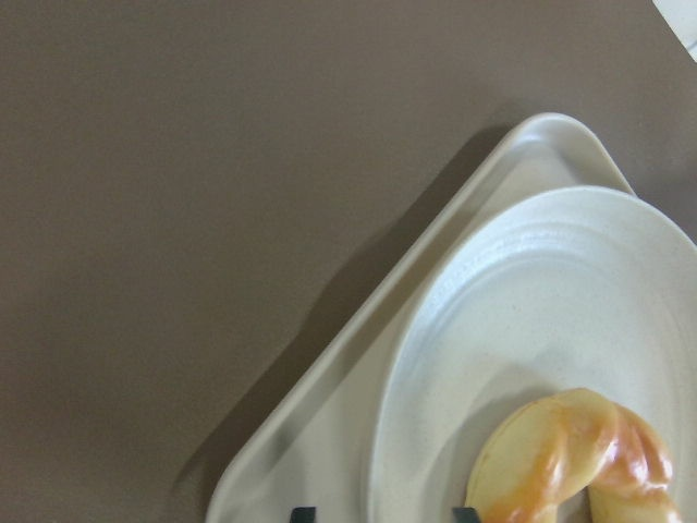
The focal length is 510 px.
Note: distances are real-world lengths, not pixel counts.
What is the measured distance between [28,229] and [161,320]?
42 mm

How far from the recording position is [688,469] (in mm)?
254

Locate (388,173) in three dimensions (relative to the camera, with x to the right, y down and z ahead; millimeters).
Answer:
(14, -33, 186)

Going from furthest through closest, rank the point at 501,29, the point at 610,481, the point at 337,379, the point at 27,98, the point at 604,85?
the point at 604,85, the point at 501,29, the point at 610,481, the point at 337,379, the point at 27,98

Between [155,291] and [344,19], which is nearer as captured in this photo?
[155,291]

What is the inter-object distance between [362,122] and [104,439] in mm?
130

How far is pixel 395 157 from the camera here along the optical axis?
0.188 m

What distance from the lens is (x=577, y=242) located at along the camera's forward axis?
0.227m

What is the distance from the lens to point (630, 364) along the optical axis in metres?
0.244

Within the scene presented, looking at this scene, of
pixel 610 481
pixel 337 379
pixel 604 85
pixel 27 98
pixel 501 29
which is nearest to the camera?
pixel 27 98

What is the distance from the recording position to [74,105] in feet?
0.462

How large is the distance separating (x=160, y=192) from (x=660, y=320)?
0.239m

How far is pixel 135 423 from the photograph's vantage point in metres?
0.143

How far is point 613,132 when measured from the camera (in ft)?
0.800

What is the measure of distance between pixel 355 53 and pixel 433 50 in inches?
1.39

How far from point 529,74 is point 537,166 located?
4.0 cm

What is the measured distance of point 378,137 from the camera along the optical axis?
185 mm

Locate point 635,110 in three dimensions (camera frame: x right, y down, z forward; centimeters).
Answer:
(14.3, -7.7, 25.2)

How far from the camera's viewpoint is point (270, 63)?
0.552ft

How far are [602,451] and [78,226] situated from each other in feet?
0.617

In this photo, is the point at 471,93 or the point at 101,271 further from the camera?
the point at 471,93

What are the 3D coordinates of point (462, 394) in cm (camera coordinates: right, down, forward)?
(4.4, 5.1, 19.7)

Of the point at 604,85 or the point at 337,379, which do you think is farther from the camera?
the point at 604,85
